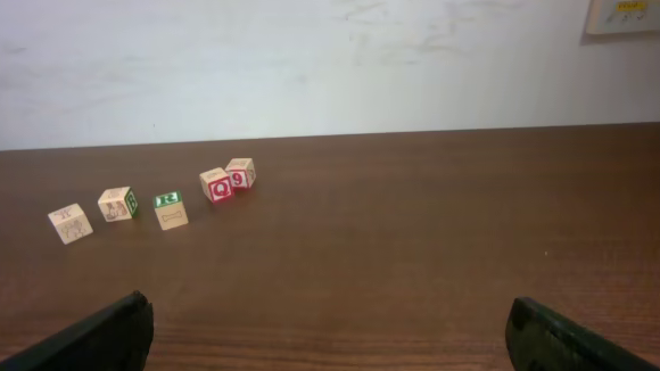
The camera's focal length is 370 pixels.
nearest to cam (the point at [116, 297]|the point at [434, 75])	point at [116, 297]
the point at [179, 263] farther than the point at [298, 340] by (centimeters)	8.7
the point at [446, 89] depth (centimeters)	58.1
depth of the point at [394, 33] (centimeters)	54.1
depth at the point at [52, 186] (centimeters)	54.0
